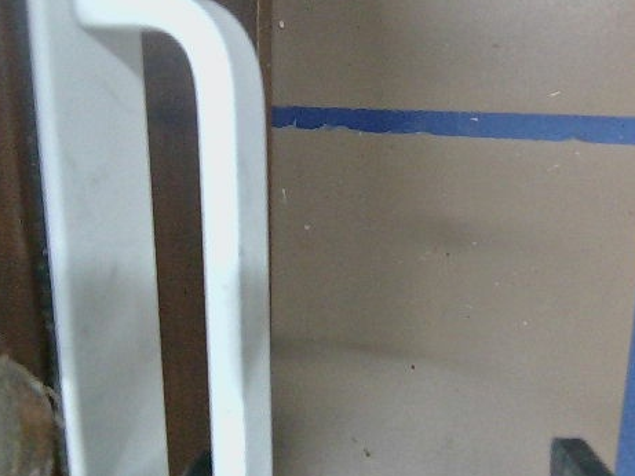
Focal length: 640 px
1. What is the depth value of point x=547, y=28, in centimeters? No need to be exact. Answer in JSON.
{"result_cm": 23}
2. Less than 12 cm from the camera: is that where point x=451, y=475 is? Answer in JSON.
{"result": false}
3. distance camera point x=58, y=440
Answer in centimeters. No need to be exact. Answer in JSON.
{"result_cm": 14}
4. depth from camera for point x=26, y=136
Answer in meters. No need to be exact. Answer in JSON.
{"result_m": 0.12}
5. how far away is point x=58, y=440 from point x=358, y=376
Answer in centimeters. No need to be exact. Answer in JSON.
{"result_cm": 17}
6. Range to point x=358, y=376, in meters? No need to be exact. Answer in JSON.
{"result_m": 0.29}
